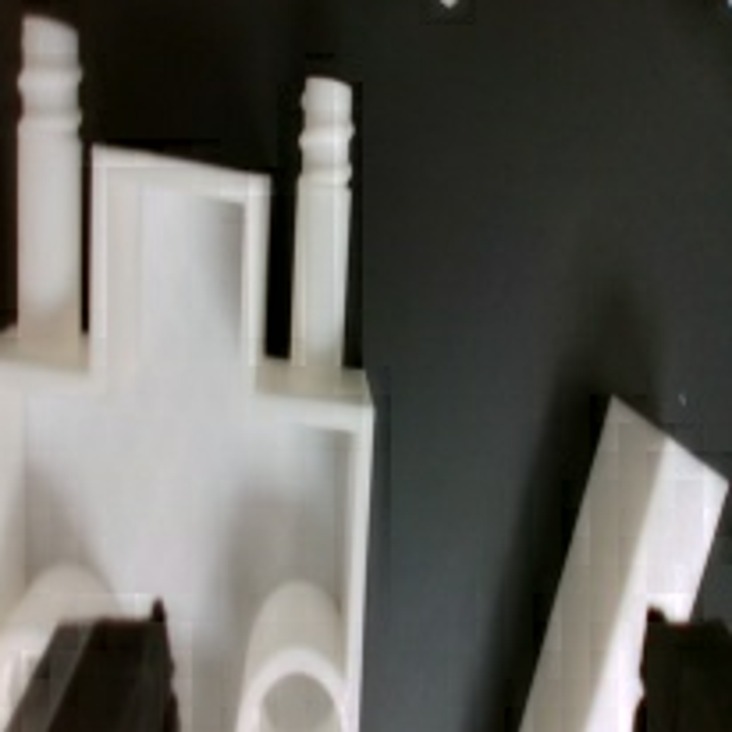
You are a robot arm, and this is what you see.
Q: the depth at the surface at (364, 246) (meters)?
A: 0.170
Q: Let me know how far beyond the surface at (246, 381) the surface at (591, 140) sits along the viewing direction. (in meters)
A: 0.034
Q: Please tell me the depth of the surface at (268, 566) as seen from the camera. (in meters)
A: 0.174
